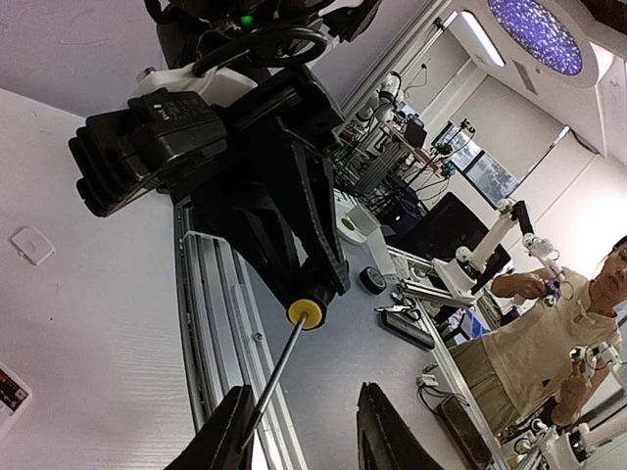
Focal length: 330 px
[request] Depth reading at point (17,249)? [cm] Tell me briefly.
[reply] 28 cm.
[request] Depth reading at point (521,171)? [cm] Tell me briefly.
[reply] 435 cm.
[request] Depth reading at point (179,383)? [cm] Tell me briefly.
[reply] 31 cm.
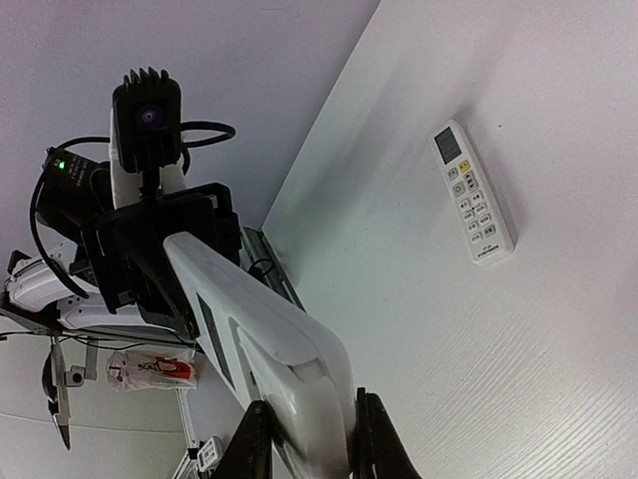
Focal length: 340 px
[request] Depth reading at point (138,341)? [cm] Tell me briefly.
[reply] 68 cm.
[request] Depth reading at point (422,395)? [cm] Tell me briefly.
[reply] 30 cm.
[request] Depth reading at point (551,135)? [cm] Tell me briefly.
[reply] 24 cm.
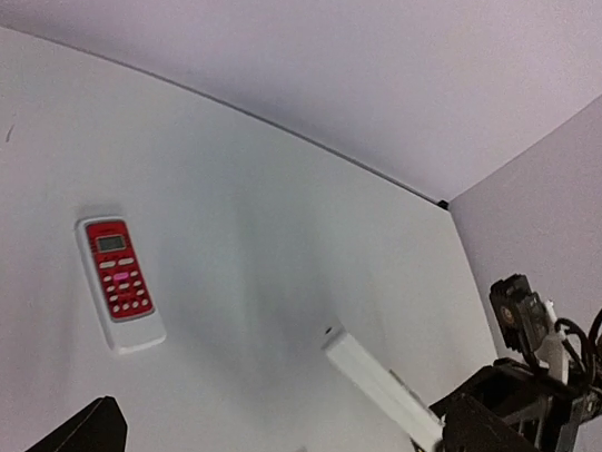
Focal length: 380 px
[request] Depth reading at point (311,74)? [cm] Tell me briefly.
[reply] 60 cm.
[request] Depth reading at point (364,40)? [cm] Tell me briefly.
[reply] 55 cm.
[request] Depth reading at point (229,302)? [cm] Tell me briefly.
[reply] 40 cm.
